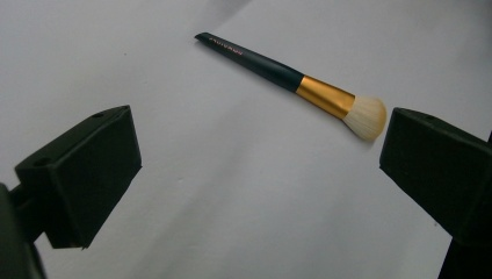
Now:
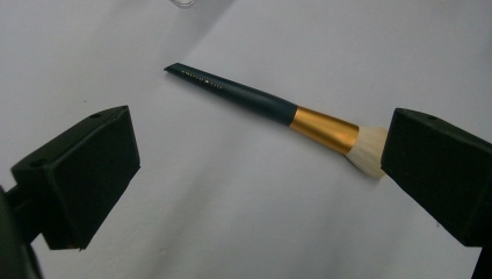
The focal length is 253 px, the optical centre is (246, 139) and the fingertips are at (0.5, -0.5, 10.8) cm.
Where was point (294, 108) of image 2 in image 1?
[300, 76]
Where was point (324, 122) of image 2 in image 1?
[325, 90]
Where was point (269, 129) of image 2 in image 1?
[278, 94]
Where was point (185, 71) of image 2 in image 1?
[212, 38]
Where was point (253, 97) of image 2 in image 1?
[268, 64]
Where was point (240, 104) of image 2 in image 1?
[256, 69]
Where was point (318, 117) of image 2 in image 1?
[321, 85]
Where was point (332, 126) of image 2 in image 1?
[332, 93]
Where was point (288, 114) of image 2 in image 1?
[295, 81]
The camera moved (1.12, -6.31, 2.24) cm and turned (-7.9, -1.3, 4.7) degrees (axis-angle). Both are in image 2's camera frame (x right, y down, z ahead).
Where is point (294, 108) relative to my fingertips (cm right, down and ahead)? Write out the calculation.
In image 1: (300, 76)
Lens distortion: small
With the camera's turn undone = (300, 76) rotated by (7.9, 1.3, -4.7) degrees = (302, 32)
Shift in y = 32 - 108 = -76 px
Pixels from centre = 32 - 139 = -107 px
Depth = (focal length * move down - pixels from centre * move ahead) / shift = (253 * (-6.31) - (-107) * 2.24) / (-76) = (-1596.43 - (-239.68)) / (-76) = -1356.75 / (-76) = 17.9 cm
Right of the camera = (x - centre x) * depth / focal length = (294 - 246) * 17.9 / 253 = 3.4 cm
Down from the camera = (y - centre y) * depth / focal length = (108 - 139) * 17.9 / 253 = -2.2 cm
Offset = (right, down, depth) - fingertips = (3.4, -2.2, 17.9) - (0.5, -0.5, 10.8) = (2.9, -1.7, 7.1) cm
Between the fingers? no
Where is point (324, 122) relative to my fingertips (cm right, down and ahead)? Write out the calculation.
In image 1: (325, 90)
Lens distortion: small
With the camera's turn undone = (325, 90) rotated by (7.9, 1.3, -4.7) degrees = (329, 45)
Shift in y = 45 - 122 = -77 px
Pixels from centre = 45 - 139 = -94 px
Depth = (focal length * move down - pixels from centre * move ahead) / shift = (253 * (-6.31) - (-94) * 2.24) / (-77) = (-1596.43 - (-210.56)) / (-77) = -1385.87 / (-77) = 18.0 cm
Right of the camera = (x - centre x) * depth / focal length = (324 - 246) * 18.0 / 253 = 5.5 cm
Down from the camera = (y - centre y) * depth / focal length = (122 - 139) * 18.0 / 253 = -1.2 cm
Offset = (right, down, depth) - fingertips = (5.5, -1.2, 18.0) - (0.5, -0.5, 10.8) = (5.0, -0.7, 7.2) cm
Between the fingers? no
